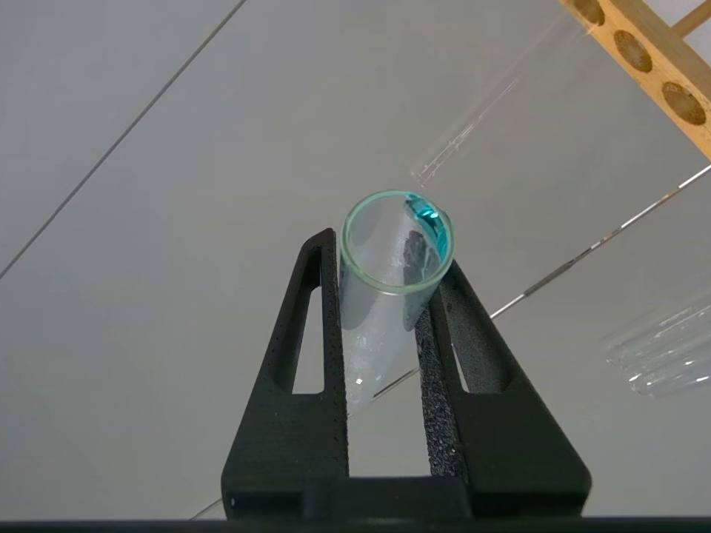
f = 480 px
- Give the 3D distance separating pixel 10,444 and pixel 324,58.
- About 26 inches
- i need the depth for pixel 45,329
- About 23 inches
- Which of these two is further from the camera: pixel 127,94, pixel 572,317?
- Pixel 127,94
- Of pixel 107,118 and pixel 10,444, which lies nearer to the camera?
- Pixel 107,118
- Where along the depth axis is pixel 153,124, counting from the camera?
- About 21 inches
